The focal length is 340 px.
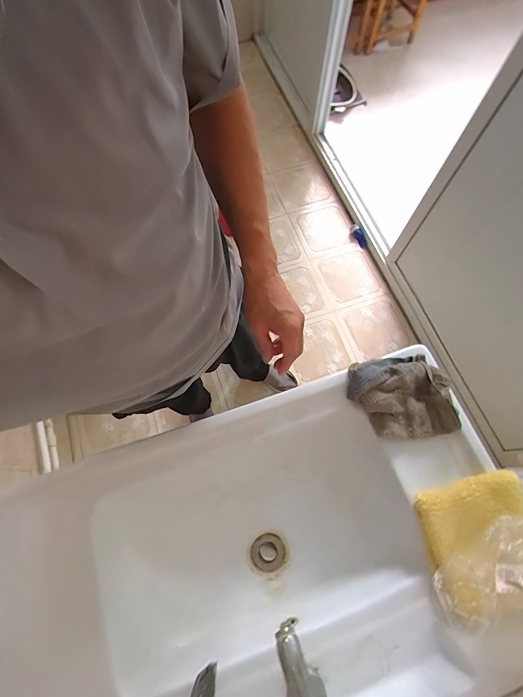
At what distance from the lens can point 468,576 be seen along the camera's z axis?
0.446 meters

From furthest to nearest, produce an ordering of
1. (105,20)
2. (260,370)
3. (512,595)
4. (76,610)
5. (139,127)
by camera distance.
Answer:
(260,370) > (76,610) > (512,595) > (139,127) > (105,20)

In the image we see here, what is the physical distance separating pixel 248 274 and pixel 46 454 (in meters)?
1.088

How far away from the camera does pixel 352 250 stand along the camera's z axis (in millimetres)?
1682

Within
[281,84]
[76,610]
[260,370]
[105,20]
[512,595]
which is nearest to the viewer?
[105,20]

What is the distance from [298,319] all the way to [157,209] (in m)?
0.242

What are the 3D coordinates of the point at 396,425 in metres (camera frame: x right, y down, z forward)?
(0.228, 0.131, 0.569)

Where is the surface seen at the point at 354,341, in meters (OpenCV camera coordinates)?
(0.419, -0.031, 1.518)

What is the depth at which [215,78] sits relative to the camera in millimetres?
301

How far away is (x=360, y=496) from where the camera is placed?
615mm

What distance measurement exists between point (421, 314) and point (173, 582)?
55.37 inches

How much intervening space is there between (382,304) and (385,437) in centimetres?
114.8

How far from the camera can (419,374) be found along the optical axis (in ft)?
1.894

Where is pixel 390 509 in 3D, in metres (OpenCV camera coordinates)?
(0.225, 0.281, 0.588)

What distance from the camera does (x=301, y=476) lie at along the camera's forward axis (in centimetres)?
66.0

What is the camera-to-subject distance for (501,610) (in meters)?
0.420

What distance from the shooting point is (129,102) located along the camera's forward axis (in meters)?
0.212

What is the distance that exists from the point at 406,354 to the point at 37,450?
45.52 inches

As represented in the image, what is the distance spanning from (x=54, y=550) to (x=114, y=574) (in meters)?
0.099

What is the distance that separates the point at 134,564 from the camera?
0.548 meters

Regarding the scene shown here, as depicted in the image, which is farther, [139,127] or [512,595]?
[512,595]

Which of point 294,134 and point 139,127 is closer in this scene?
point 139,127

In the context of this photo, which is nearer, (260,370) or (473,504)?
(473,504)
